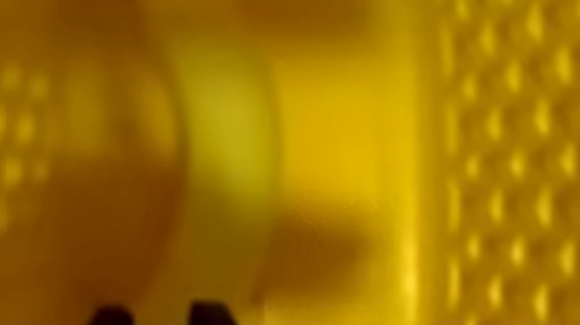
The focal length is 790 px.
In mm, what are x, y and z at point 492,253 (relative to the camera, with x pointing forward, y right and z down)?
(256, 68, 30)

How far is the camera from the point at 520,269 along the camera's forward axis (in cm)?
24.2

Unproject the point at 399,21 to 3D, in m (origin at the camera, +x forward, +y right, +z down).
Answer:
(0.280, 0.040, -0.051)

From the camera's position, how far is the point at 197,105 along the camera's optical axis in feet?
0.871

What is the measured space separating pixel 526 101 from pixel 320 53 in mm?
76

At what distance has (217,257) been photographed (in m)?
0.266

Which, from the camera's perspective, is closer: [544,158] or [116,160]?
[544,158]

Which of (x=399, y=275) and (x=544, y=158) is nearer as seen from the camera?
(x=544, y=158)

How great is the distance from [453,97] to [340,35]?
4.6 centimetres

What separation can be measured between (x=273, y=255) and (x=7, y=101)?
0.362ft

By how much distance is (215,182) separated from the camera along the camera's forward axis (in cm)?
26.6

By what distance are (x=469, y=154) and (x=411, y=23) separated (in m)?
0.052

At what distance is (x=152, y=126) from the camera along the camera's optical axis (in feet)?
0.861

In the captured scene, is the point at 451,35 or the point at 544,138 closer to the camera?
the point at 544,138

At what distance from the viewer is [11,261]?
19.8 cm

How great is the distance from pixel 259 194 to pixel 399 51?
7.2 centimetres

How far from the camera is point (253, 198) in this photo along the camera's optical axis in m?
0.269

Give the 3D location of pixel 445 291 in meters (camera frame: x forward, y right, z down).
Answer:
(0.275, 0.056, 0.046)

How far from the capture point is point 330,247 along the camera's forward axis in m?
0.276

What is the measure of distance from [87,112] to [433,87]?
0.397 feet

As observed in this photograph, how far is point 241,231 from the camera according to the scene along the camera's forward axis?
268 mm
